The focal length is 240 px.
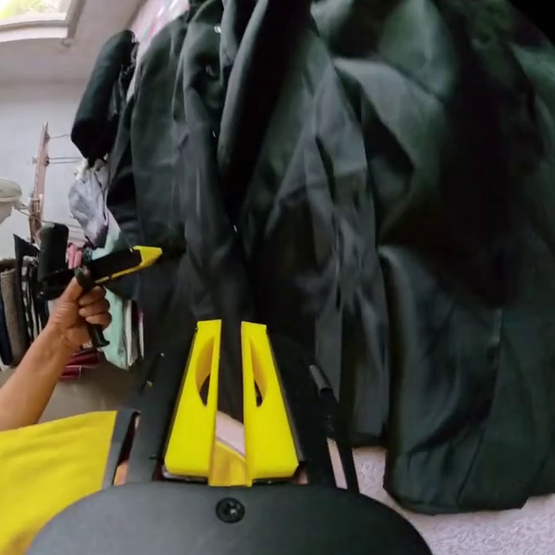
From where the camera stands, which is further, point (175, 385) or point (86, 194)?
point (86, 194)

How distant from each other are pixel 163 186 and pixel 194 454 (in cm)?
47.7

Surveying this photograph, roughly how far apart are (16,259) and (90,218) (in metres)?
0.450

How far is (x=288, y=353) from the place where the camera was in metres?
0.096

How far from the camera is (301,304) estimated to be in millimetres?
252

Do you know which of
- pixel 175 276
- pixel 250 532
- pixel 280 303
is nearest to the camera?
pixel 250 532

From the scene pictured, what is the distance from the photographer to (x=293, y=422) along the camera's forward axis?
6.6cm

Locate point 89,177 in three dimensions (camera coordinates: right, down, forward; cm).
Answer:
(-83.6, -51.8, 87.7)

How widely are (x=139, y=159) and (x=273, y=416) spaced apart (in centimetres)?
53.7

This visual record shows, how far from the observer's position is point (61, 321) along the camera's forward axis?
0.774 feet

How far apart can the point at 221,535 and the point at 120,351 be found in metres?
0.674

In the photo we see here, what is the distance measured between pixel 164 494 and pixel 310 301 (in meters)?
0.221

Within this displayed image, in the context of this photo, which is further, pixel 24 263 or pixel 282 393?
pixel 24 263

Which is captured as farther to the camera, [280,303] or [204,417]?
[280,303]

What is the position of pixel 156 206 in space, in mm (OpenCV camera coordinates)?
(-230, -149, 432)

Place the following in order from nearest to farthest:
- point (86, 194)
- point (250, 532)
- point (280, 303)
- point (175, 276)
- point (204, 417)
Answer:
point (250, 532)
point (204, 417)
point (280, 303)
point (175, 276)
point (86, 194)

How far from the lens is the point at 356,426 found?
19.8 cm

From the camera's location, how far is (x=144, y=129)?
1.343 ft

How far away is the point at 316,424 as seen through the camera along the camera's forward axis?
66mm

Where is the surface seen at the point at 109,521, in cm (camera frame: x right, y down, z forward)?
(-3.2, 4.9, 2.4)

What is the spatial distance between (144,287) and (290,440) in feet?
1.636

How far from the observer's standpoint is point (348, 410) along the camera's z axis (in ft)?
0.676

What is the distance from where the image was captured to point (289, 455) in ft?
0.183
